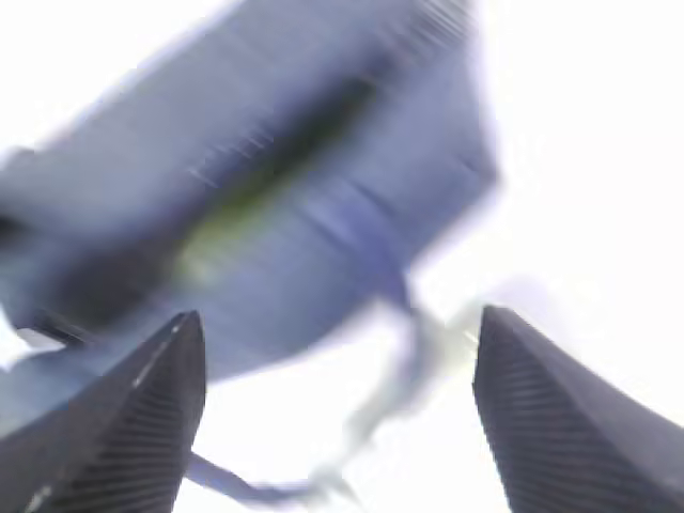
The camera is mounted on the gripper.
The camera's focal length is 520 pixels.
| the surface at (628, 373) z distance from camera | 29 cm. |
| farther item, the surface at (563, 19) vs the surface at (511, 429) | The surface at (563, 19). |
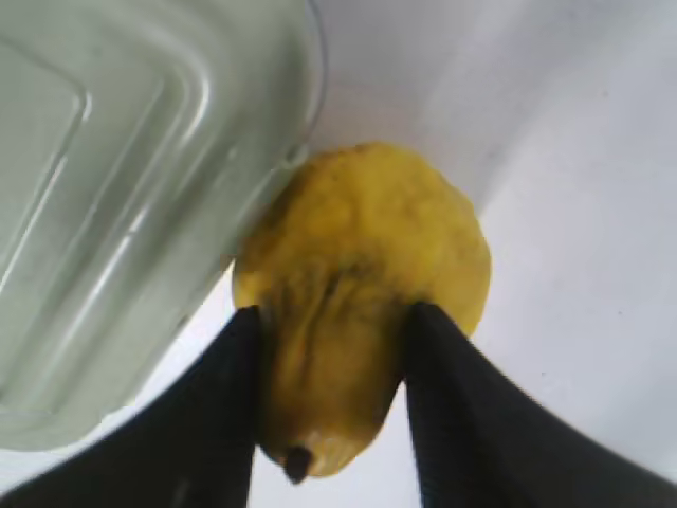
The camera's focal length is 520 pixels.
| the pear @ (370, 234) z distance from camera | 11 cm. |
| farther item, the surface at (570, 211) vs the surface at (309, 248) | The surface at (570, 211). |
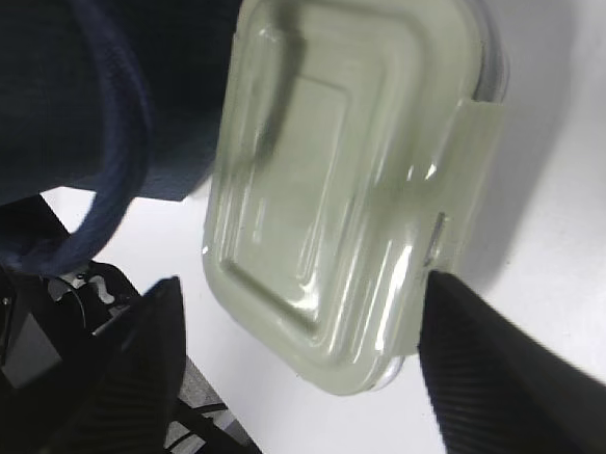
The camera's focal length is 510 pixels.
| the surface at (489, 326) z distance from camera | 9 cm. |
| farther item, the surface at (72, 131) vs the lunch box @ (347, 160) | The surface at (72, 131). |
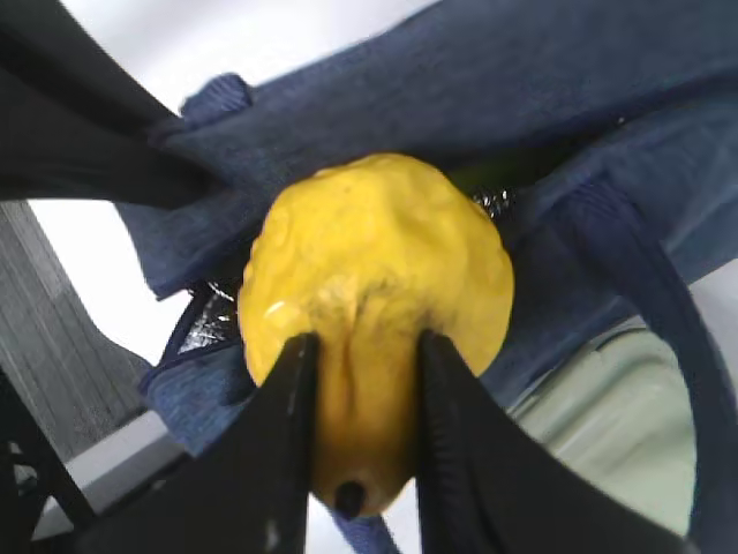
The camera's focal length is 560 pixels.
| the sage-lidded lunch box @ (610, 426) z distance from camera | 24 cm. |
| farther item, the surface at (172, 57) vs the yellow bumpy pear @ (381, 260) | The surface at (172, 57). |
